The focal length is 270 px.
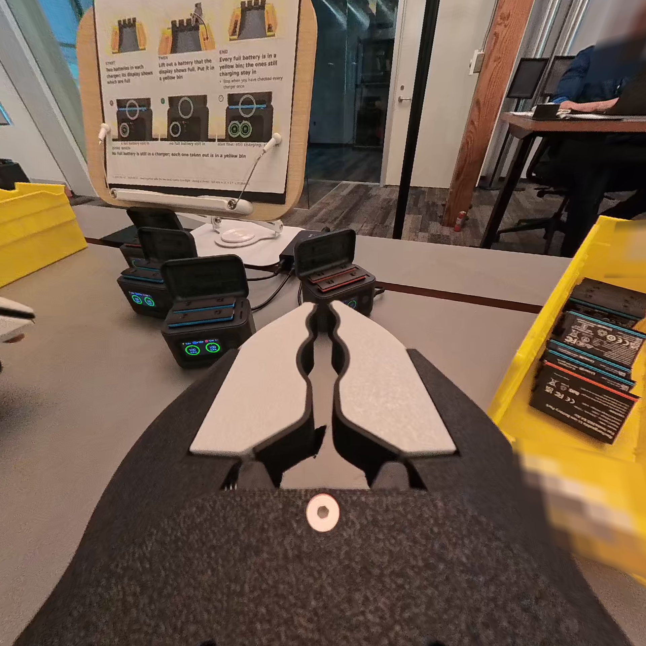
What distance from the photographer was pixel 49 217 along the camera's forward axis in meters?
0.432

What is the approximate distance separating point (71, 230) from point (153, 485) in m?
0.601

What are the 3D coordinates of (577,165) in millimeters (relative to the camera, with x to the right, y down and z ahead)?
(1360, -845, 1450)

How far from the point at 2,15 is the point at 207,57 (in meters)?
4.394

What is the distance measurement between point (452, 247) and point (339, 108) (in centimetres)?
500.8

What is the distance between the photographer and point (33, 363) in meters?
0.278

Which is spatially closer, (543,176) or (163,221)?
(163,221)

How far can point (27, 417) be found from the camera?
0.755 ft

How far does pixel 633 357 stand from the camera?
22.6cm

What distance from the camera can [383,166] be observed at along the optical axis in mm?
3514

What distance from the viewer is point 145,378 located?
261 mm

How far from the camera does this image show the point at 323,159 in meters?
4.705

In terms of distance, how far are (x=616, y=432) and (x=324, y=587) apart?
258 mm

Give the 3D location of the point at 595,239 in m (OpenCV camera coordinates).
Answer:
(0.289, -0.089, 0.288)

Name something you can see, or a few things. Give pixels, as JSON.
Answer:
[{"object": "yellow plastic bin", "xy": [545, 332]}]

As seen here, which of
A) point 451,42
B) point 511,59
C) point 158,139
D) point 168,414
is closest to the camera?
point 168,414

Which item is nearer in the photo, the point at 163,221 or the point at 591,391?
the point at 591,391

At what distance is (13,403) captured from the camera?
0.792 ft
